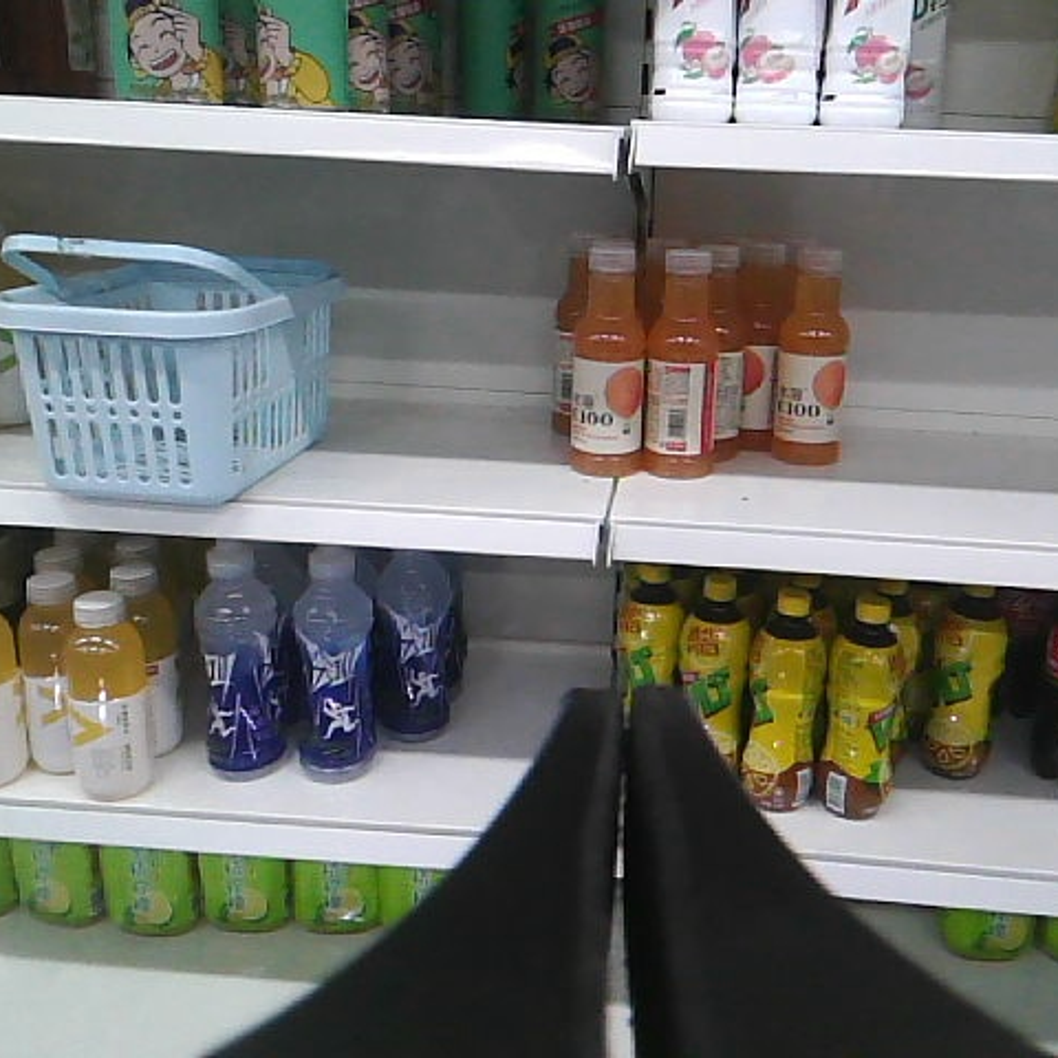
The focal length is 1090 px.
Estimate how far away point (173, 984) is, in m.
1.12
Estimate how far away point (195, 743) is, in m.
1.07
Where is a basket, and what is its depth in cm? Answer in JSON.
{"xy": [173, 364], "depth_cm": 80.4}
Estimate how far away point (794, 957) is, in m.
0.07
